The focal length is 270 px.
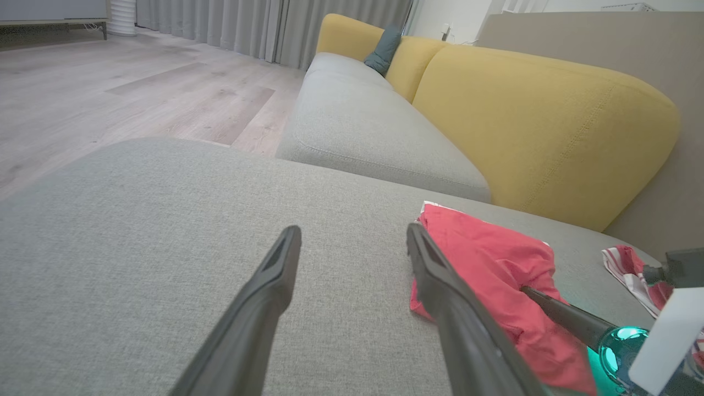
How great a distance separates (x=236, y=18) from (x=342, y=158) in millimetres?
3418

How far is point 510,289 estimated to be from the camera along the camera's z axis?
22.7cm

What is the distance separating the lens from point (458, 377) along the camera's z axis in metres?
0.063

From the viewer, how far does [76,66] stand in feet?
4.831

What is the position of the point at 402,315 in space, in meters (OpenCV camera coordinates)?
(0.043, 0.089, 0.226)

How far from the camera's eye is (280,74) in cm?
275.6

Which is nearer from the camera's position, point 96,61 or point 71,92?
point 71,92

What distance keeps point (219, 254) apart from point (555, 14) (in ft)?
4.977

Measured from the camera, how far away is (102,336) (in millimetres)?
158

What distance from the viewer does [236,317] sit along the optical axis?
6.6 centimetres

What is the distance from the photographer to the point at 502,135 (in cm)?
77.2

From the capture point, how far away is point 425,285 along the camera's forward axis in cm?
8.2

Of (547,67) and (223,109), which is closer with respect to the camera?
(547,67)

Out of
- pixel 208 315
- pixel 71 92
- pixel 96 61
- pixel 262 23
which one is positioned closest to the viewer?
pixel 208 315

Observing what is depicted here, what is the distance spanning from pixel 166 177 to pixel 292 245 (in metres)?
0.287

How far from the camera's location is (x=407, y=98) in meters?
1.638

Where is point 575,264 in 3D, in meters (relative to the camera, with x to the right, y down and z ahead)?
(0.318, 0.078, 0.371)

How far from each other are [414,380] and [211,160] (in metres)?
0.350

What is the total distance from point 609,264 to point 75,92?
1996 mm

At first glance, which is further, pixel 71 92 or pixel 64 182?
pixel 71 92

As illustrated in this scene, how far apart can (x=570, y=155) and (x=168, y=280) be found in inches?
30.01

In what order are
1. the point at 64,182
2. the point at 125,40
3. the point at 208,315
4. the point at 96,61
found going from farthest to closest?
the point at 125,40
the point at 96,61
the point at 64,182
the point at 208,315

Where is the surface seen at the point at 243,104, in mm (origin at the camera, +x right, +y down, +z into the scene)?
(-679, -662, 1674)
